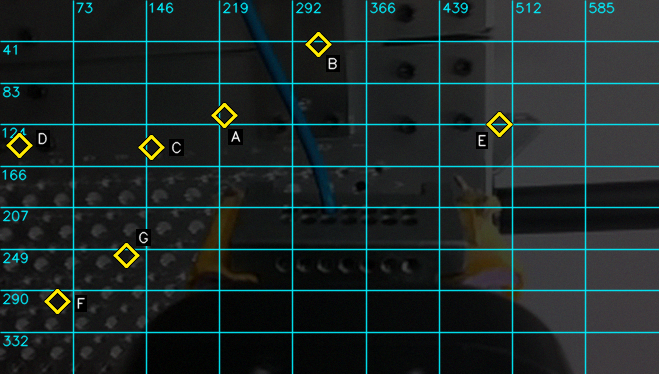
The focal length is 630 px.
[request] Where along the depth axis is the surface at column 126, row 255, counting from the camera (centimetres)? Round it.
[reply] approximately 40 cm
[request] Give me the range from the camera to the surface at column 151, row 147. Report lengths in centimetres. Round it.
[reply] approximately 39 cm
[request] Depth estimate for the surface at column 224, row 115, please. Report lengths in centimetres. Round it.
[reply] approximately 38 cm
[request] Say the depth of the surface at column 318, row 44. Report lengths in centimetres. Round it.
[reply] approximately 36 cm
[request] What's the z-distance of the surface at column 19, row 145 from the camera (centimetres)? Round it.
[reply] approximately 38 cm
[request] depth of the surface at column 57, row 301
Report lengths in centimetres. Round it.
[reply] approximately 41 cm
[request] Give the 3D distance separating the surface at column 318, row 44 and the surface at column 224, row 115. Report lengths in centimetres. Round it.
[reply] approximately 7 cm
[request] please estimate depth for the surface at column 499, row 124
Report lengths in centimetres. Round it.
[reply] approximately 37 cm
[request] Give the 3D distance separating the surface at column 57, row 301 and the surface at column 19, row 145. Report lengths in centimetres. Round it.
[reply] approximately 10 cm
